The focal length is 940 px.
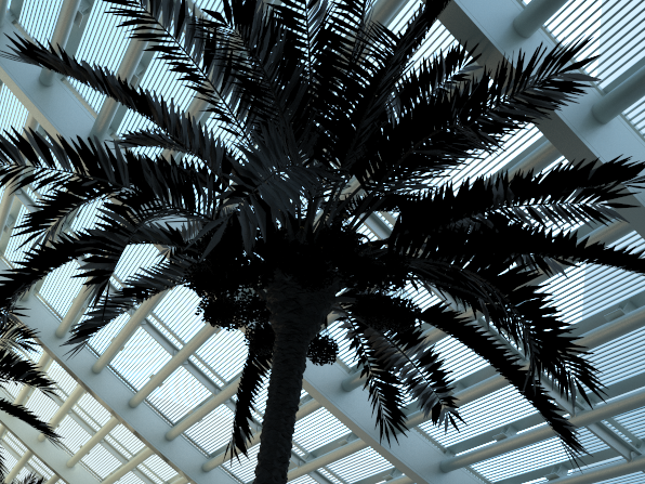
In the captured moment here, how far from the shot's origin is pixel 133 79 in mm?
12088

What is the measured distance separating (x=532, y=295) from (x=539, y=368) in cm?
53

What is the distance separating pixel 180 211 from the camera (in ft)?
20.6

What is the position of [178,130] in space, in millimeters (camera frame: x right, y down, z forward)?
(-1007, -752, 6859)

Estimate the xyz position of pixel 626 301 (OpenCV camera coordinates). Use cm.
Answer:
(315, 62, 998)

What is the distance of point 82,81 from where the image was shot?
22.2ft

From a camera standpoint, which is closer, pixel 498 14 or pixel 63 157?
pixel 63 157

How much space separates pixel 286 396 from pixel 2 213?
36.4ft

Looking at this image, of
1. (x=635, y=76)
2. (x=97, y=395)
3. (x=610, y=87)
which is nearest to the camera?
(x=635, y=76)

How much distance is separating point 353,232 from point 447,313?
0.99m

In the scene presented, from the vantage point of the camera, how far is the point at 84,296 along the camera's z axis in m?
16.2

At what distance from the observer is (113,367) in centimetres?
1834

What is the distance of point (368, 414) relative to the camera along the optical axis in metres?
13.3

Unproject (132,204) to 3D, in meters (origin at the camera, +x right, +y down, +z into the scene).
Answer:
(-1.10, -0.21, 5.59)

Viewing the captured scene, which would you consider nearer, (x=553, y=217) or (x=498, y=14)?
(x=553, y=217)

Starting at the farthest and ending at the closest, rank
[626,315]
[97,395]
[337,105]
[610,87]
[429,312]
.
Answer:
[97,395] → [626,315] → [610,87] → [429,312] → [337,105]

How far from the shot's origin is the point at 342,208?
8.06 m

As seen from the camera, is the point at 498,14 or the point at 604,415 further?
the point at 604,415

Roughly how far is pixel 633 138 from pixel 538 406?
2.53 meters

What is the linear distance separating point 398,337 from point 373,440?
17.9 ft

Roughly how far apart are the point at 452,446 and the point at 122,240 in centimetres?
920

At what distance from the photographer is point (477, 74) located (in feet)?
28.7

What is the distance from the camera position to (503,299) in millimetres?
6334
